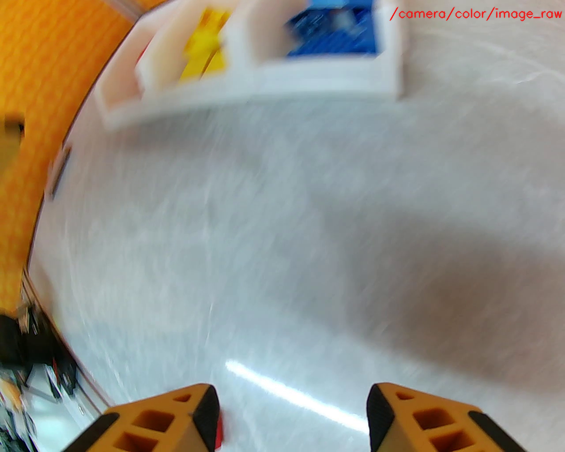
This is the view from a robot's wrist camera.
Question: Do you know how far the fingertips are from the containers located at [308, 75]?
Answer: About 19.3 centimeters

